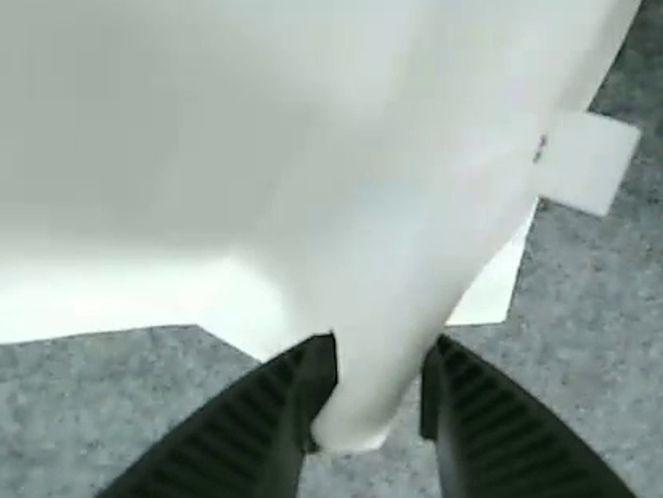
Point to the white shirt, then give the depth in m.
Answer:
(191,87), 0.153 m

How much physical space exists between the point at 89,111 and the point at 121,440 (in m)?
0.073

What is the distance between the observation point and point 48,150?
147mm

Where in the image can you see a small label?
(583, 159)

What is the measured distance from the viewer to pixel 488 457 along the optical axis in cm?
11.7

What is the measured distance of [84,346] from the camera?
156 mm

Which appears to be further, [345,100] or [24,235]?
[345,100]

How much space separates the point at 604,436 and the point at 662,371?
0.023 meters

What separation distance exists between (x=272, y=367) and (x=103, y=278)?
3.8 centimetres

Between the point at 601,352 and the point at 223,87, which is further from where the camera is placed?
the point at 601,352

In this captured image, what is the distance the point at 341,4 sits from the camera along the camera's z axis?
0.152 meters

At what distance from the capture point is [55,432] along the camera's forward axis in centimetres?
16.4

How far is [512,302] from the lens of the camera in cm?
17.0

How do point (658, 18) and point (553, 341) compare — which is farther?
point (553, 341)

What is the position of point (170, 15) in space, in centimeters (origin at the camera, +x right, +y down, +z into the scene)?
(-3.2, -4.7, 14.7)

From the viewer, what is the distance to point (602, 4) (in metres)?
0.157

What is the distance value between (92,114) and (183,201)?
2.5 cm

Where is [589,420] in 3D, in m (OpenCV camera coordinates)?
(0.068, 0.045, 0.189)

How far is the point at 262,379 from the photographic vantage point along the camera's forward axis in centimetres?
13.9
